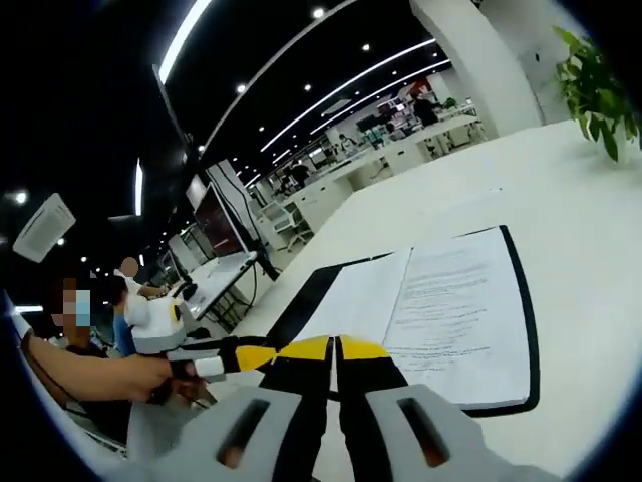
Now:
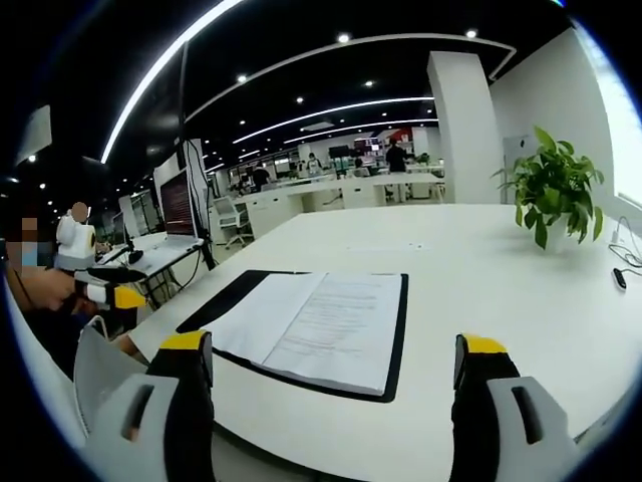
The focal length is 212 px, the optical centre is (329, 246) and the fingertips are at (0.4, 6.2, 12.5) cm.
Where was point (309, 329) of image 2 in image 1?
[414, 332]
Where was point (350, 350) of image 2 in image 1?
[476, 350]
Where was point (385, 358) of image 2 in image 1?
[522, 350]
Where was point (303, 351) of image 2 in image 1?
[415, 367]
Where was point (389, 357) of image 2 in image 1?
[526, 347]
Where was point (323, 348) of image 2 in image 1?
[440, 356]
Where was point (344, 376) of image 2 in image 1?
[477, 391]
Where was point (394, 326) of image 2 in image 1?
[519, 299]
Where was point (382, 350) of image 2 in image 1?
[515, 340]
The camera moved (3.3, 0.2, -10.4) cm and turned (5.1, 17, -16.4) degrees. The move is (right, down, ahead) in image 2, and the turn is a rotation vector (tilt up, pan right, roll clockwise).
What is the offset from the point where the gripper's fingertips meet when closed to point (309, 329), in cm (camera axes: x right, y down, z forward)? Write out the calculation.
Match in image 1: (414, 332)
Lens distortion: too large to triangulate
Depth ≈ 34.9 cm
Right of the camera ≈ -3.4 cm
Down from the camera ≈ 14.6 cm
From the fingertips = (right, down, depth) − fingertips = (-3.4, 14.6, 34.9) − (0.4, 6.2, 12.5) = (-3.8, 8.4, 22.4) cm
Between the fingers? no
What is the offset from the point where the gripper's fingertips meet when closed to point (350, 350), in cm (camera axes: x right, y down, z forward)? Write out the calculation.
Match in image 1: (476, 350)
Lens distortion: too large to triangulate
Depth ≈ 28.8 cm
Right of the camera ≈ 3.2 cm
Down from the camera ≈ 15.7 cm
From the fingertips = (right, down, depth) − fingertips = (3.2, 15.7, 28.8) − (0.4, 6.2, 12.5) = (2.8, 9.5, 16.3) cm
Between the fingers? no
